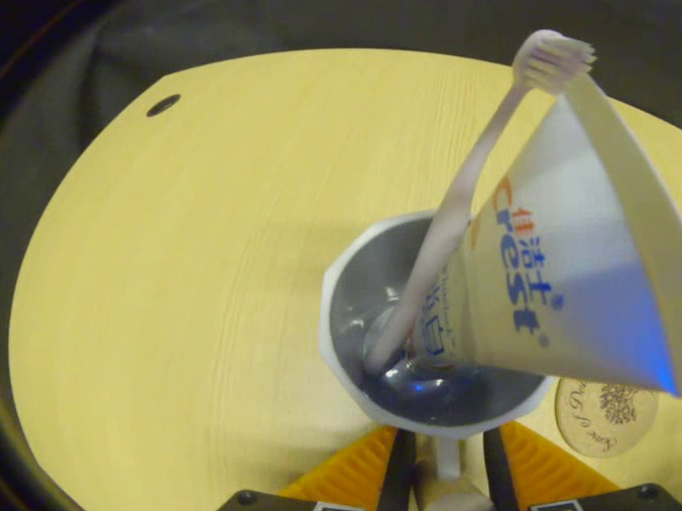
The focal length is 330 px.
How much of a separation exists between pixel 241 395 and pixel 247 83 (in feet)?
1.512

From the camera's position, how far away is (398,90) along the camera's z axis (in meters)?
0.350

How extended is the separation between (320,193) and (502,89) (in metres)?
0.292

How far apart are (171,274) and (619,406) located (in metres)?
0.392

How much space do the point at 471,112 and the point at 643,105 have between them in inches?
13.32

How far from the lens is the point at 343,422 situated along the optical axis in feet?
0.613

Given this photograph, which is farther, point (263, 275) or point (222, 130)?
point (222, 130)

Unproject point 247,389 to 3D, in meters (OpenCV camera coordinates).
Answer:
(-0.073, 0.102, 0.206)

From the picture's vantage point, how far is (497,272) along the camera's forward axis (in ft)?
0.199

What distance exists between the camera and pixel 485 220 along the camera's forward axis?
6.9 centimetres

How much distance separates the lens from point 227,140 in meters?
0.340

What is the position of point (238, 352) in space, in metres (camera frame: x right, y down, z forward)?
(-0.079, 0.075, 0.220)

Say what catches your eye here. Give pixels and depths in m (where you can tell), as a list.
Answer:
- pale toothbrush (459, 199)
- white cup (368, 289)
- round wooden coaster (605, 414): 0.150 m
- white toothpaste tube (590, 269): 0.037 m

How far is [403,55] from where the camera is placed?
1.336 feet

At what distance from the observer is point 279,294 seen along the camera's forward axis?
237mm

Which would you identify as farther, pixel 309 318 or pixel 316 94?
pixel 316 94

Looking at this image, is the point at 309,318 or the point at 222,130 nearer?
the point at 309,318

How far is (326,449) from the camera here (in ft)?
0.589
